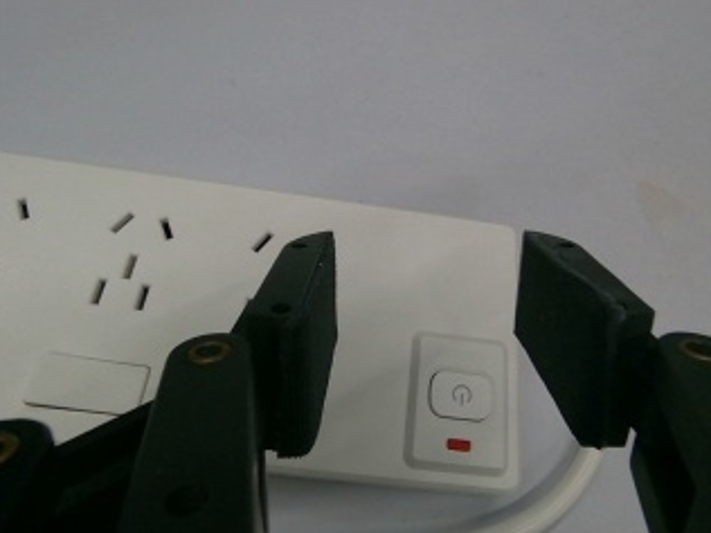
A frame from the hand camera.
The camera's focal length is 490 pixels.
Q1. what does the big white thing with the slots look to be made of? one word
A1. Plastic

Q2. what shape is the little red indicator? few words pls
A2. small rectangle

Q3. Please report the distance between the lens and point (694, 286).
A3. Its depth is about 18.2 cm.

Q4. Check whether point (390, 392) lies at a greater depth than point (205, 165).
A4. no

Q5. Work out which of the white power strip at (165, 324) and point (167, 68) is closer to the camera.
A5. It's the white power strip at (165, 324).

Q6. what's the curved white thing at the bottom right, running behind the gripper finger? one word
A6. Cable

